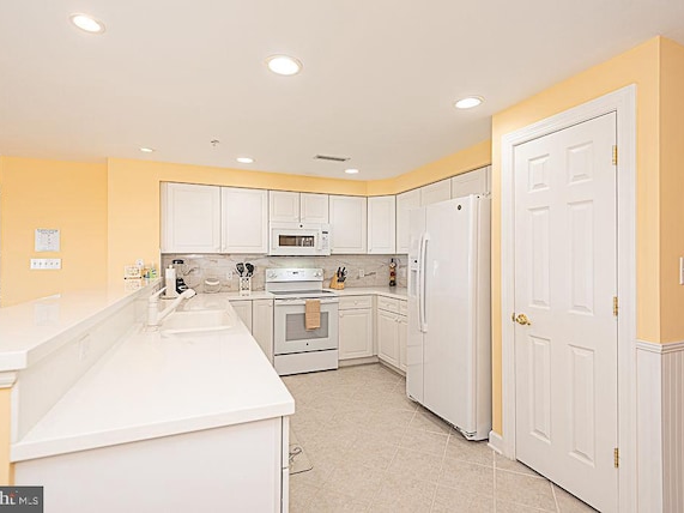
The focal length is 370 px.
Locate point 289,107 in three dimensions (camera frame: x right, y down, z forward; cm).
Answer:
(-37, -103, 253)

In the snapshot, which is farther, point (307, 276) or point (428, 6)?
point (307, 276)

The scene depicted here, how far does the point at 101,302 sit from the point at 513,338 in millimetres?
2416

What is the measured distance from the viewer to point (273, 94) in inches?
91.7

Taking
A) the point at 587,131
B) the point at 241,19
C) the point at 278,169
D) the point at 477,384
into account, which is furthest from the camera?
the point at 278,169

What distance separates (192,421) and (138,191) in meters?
3.51

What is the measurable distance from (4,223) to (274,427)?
14.0 ft

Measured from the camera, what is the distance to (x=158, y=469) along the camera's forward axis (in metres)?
1.03

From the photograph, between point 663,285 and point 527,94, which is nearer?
point 663,285

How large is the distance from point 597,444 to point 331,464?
1534mm

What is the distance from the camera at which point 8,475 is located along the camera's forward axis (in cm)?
90

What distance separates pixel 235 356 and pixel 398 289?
360 centimetres

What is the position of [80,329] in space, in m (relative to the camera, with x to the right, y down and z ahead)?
(-0.93, 0.26, 1.30)

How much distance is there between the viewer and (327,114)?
2661 millimetres

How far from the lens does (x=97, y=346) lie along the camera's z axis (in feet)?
5.19

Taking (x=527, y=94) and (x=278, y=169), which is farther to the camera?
(x=278, y=169)

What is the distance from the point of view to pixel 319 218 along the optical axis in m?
4.73

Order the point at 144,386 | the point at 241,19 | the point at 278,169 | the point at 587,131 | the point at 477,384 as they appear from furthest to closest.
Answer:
1. the point at 278,169
2. the point at 477,384
3. the point at 587,131
4. the point at 241,19
5. the point at 144,386

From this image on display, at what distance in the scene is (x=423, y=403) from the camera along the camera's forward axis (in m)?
3.17

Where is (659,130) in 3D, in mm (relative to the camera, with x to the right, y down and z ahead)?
(1458, -581, 1672)

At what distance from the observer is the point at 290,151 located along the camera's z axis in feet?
11.8

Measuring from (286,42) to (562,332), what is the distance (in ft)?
7.07

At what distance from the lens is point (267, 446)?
3.75ft
